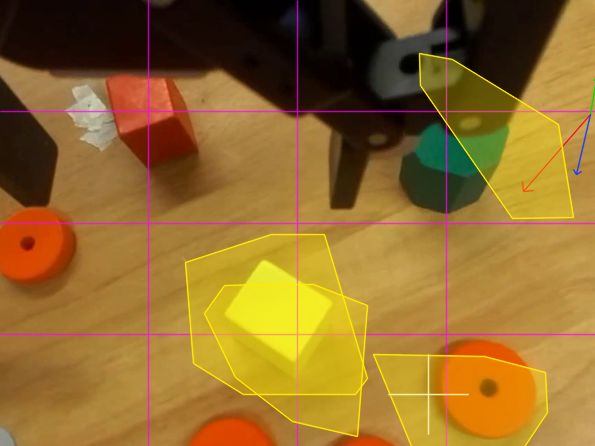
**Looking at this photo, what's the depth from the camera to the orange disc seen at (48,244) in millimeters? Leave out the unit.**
243

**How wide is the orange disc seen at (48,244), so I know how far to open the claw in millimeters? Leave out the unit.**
38

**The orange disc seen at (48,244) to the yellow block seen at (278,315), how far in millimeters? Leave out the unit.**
121

